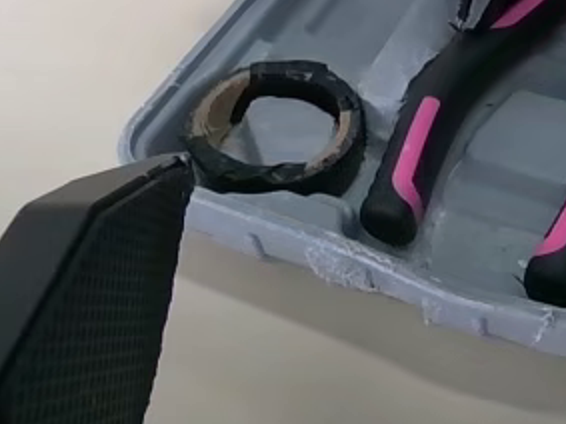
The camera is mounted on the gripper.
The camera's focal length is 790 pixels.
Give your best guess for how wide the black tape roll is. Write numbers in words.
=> Four centimetres
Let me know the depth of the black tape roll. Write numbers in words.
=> Nineteen centimetres
